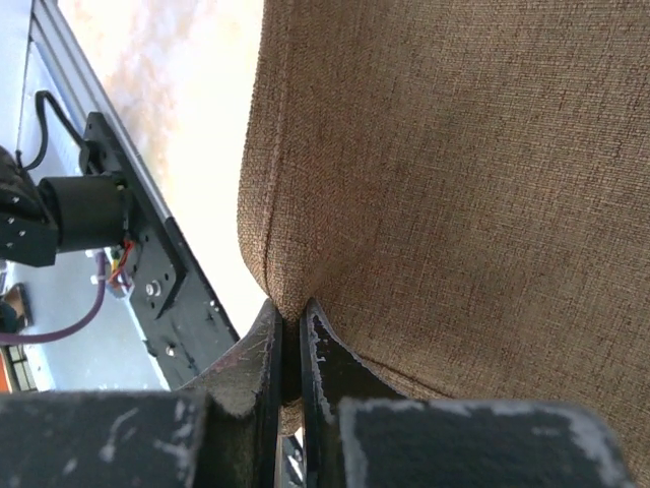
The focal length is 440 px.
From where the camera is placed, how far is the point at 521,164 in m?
0.153

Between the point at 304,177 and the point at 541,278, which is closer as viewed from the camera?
the point at 304,177

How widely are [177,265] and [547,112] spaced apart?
0.891 feet

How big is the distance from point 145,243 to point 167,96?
0.390ft

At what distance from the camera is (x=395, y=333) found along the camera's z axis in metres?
0.176

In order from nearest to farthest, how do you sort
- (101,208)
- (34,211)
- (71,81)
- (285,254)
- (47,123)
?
(285,254) < (34,211) < (101,208) < (71,81) < (47,123)

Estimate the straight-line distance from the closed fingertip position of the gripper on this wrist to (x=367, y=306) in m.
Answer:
0.038

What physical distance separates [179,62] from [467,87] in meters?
0.225

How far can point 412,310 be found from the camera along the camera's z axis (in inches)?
6.87

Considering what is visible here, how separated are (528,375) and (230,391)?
12.9 centimetres

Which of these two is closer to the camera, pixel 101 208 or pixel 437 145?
pixel 437 145

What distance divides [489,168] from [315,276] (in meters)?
0.074

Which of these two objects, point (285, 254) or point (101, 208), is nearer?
point (285, 254)

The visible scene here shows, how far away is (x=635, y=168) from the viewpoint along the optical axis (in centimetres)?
13.5

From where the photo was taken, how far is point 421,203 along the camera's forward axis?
0.168m

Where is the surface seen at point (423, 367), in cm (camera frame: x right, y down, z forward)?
(3.9, 4.9, 17.7)

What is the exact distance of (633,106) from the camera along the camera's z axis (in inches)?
5.24

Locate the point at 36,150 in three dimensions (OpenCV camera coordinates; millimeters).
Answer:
(-379, -122, 555)

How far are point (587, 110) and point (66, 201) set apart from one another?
339 mm

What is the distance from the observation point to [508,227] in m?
0.158

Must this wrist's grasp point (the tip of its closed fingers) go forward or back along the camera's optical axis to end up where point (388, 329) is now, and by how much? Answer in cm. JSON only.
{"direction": "forward", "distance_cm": 2.8}

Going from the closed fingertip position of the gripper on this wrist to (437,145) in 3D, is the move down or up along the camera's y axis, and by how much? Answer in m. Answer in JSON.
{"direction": "up", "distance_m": 0.058}

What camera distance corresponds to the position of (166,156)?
33.6cm

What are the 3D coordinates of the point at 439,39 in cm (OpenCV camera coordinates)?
(4.0, -7.3, 15.7)

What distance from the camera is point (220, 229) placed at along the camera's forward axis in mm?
300

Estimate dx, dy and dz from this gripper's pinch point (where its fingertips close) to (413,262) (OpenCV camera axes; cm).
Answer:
(4.4, -1.4, 2.3)

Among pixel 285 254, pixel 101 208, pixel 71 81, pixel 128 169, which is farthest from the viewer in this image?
pixel 71 81
